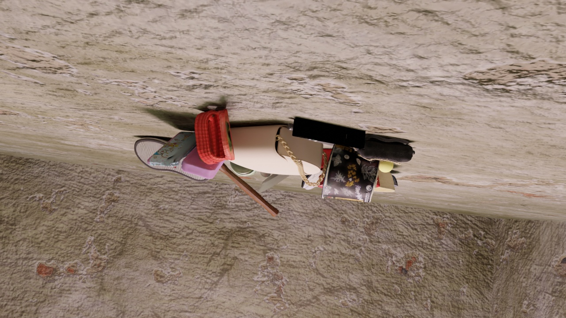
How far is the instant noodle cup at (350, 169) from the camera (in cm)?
92.9
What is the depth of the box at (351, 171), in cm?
108.4
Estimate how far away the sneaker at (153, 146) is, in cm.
123.8
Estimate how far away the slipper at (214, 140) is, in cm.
79.4
